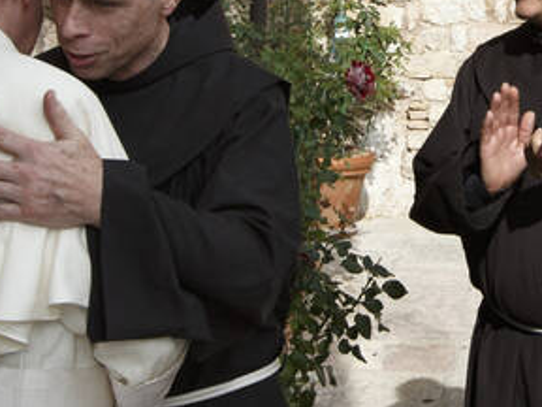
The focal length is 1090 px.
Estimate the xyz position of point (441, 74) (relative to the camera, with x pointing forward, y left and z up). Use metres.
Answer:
(10.31, -1.62, 1.23)

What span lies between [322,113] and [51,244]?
2956 mm

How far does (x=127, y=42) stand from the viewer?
2060 mm

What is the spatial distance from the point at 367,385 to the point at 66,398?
3.86 m

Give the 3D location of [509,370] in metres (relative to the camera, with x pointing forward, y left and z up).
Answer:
(2.66, -0.59, -0.41)

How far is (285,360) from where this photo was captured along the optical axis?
3764 millimetres

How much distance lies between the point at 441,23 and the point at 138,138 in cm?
857

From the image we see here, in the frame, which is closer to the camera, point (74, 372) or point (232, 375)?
point (74, 372)

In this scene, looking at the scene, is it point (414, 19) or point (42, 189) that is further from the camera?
point (414, 19)

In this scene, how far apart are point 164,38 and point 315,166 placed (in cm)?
227

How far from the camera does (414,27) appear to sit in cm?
1032

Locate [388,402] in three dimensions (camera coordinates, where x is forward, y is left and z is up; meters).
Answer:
(5.22, -0.57, -0.96)

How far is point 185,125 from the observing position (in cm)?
205

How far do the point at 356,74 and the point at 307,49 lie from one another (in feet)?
1.91

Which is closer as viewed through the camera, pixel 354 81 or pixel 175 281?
pixel 175 281

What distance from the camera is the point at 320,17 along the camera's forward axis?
10.1 meters

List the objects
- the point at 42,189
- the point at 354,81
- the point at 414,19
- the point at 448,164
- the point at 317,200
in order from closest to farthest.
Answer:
the point at 42,189
the point at 448,164
the point at 317,200
the point at 354,81
the point at 414,19

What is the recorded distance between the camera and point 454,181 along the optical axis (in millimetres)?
2620

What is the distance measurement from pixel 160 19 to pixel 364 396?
139 inches

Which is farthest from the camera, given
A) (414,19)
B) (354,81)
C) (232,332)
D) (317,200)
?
(414,19)

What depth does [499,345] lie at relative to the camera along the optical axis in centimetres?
269

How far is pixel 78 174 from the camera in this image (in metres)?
1.65

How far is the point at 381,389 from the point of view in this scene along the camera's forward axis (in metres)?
5.42
